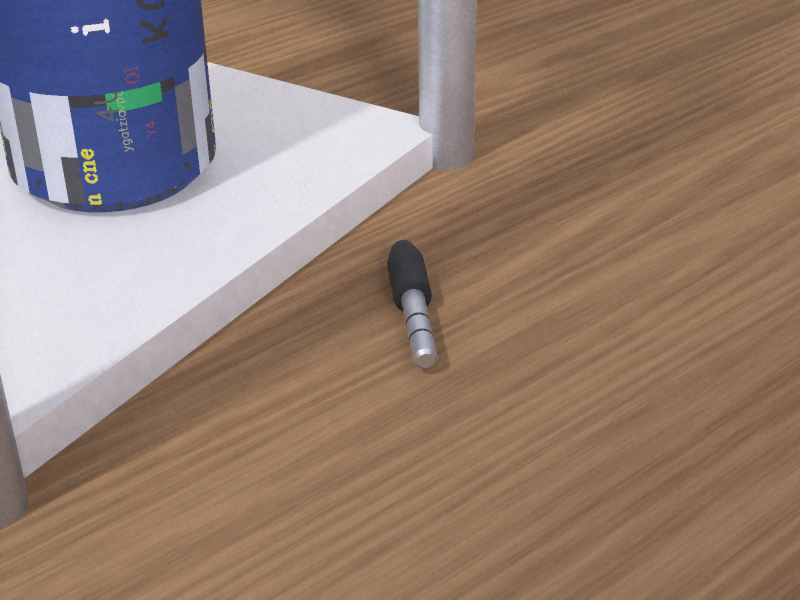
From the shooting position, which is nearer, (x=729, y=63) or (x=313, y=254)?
(x=313, y=254)

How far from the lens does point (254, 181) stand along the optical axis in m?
0.399

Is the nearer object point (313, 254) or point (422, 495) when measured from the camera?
point (422, 495)

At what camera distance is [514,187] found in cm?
41.9

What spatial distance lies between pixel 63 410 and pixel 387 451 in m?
0.077

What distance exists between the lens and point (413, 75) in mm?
495

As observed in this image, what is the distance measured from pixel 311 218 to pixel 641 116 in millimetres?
144

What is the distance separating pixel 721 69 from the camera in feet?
1.624

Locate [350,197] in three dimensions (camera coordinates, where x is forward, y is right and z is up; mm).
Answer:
(392, -15, 31)

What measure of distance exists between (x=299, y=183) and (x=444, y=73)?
0.193 ft

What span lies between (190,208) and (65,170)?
1.48 inches

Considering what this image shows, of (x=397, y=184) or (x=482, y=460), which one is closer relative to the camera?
(x=482, y=460)

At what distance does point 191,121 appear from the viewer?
1.247ft

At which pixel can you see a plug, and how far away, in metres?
(413, 300), 0.349 metres

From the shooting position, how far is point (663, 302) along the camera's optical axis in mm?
362

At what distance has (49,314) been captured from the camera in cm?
33.9

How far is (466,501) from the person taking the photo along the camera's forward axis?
295 millimetres

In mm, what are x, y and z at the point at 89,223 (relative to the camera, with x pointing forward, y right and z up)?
(379, -90, 22)
